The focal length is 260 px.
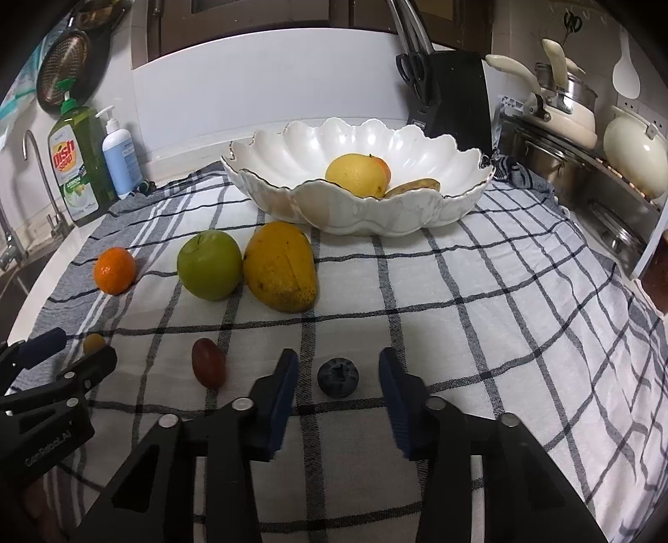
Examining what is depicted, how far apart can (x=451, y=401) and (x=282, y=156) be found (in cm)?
33.5

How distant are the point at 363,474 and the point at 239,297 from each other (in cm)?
14.0

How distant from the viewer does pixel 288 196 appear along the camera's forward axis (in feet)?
0.546

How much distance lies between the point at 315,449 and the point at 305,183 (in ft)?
0.483

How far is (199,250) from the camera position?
150 millimetres

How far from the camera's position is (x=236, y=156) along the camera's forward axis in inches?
9.29

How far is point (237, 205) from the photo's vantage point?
27.6 cm

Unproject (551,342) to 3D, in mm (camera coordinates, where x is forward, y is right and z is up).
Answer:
(143, 164, -43)

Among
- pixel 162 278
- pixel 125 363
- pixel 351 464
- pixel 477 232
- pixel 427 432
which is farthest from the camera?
pixel 477 232

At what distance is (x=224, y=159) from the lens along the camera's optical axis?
0.200 m

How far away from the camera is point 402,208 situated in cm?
15.9

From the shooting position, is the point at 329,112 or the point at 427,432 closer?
the point at 427,432

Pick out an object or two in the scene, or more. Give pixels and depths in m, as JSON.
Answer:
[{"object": "mango", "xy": [280, 267], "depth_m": 0.155}, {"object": "lemon", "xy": [356, 174], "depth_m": 0.206}, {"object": "blueberry", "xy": [338, 377], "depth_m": 0.122}, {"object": "checked cloth", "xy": [480, 293], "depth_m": 0.181}]

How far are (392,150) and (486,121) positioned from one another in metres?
0.205

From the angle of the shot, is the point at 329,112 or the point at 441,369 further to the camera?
the point at 329,112

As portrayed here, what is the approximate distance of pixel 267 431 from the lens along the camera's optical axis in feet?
0.219

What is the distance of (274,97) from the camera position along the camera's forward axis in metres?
0.352

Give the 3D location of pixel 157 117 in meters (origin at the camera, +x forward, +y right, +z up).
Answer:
(0.307, -0.332, 0.312)
